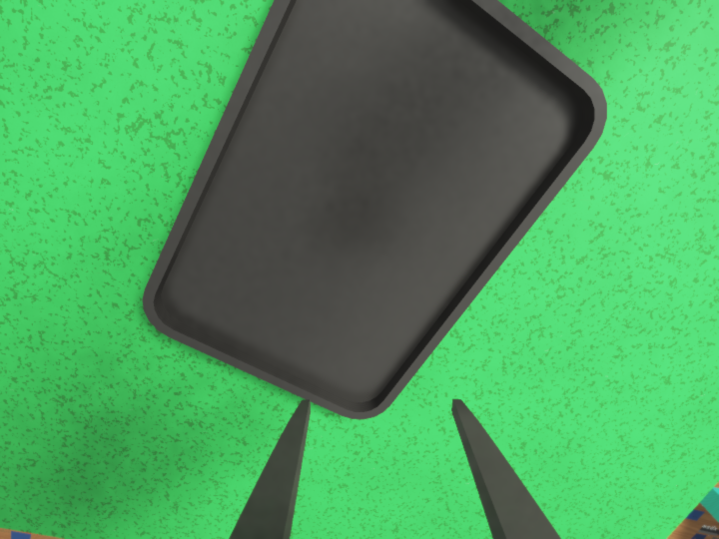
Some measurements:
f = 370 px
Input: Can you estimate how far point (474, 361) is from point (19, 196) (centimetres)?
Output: 34.3
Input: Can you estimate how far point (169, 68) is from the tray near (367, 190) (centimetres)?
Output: 13.7
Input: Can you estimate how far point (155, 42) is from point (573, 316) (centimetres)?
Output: 33.8
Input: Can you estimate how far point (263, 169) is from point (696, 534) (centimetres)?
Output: 202.4
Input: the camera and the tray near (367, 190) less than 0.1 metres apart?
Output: No
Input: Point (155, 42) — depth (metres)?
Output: 0.214
